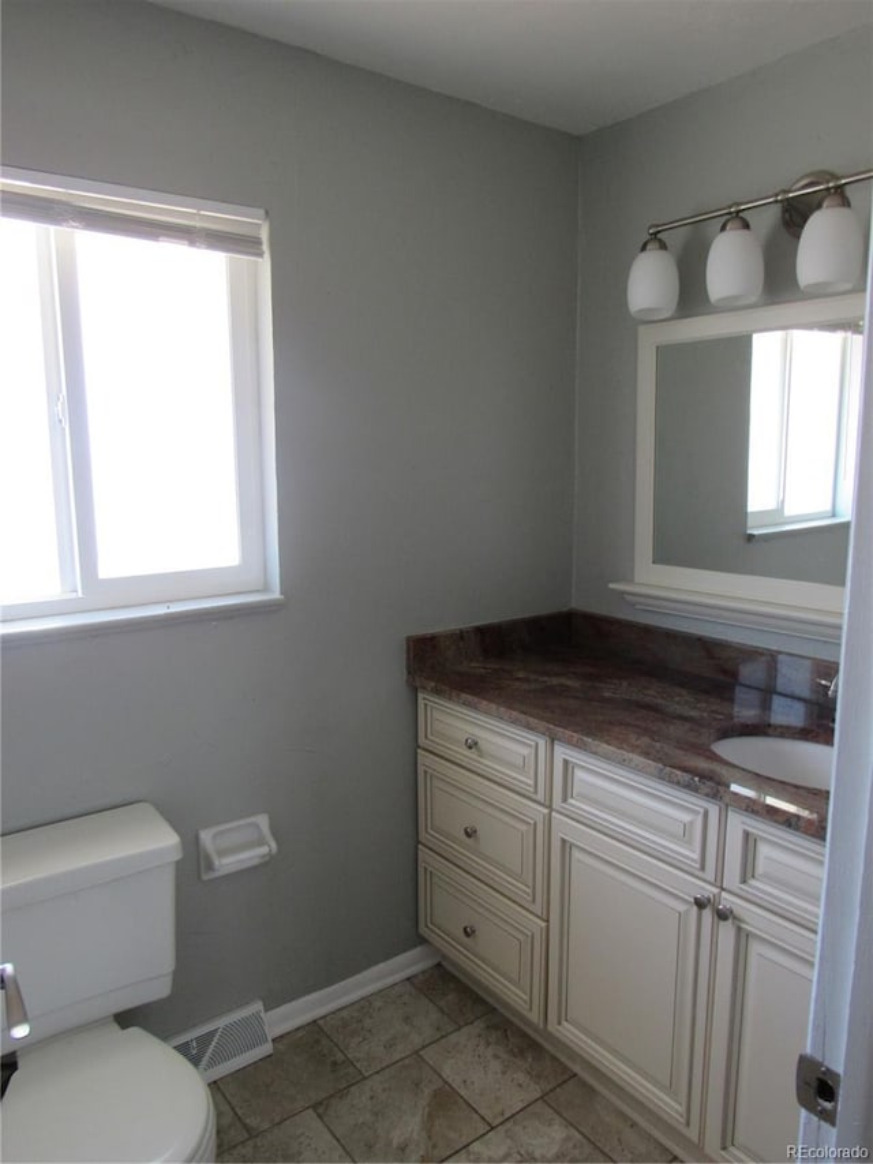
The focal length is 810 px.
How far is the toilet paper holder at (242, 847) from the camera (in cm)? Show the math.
Edges: (198, 858), (274, 837)
True size ~ 18.9 cm
Size in the image = sqrt((274 - 198)**2 + (858 - 837)**2) = 79 px
Depth = focal length * true size / size in the image = 810 * 18.9 / 79 = 193.8 cm
